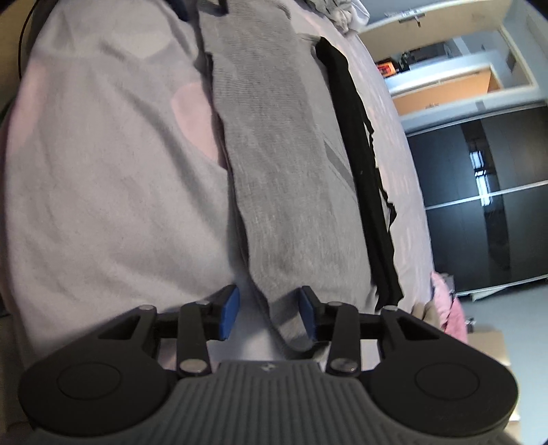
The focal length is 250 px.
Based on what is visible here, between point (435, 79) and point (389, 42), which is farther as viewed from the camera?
point (435, 79)

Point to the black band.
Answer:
(363, 171)

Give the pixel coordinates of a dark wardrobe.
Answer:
(497,205)

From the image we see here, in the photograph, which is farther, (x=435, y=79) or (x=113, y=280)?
(x=435, y=79)

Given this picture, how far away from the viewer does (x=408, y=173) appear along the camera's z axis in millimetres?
976

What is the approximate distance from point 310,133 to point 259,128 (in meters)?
0.060

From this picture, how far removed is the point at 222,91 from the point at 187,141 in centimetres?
5.4

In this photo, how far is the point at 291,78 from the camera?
209mm

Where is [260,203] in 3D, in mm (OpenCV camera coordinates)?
(-8, -16, 168)

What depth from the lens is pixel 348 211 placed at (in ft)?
0.932

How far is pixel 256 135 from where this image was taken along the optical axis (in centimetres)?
17.7

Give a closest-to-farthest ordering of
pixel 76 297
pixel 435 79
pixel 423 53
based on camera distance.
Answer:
pixel 76 297
pixel 435 79
pixel 423 53

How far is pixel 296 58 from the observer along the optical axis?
0.707ft

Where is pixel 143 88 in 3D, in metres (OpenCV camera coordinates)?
(-0.076, -0.083, 0.120)

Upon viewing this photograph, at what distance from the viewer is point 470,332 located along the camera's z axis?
1305 millimetres

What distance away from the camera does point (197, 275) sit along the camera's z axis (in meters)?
0.131

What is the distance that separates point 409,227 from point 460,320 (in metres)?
0.653

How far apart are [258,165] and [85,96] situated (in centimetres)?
12.1

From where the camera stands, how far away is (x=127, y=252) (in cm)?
10.3
